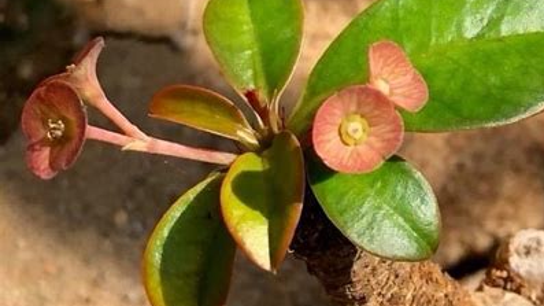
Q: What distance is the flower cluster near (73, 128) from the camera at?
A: ~198 millimetres
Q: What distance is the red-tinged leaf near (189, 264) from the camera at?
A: ~222 millimetres
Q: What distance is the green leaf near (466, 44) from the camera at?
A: ~217 millimetres
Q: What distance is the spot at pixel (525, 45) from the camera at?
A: ~216 millimetres
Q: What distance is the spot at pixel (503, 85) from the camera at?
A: ~213 millimetres
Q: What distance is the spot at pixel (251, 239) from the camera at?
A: ~207 millimetres
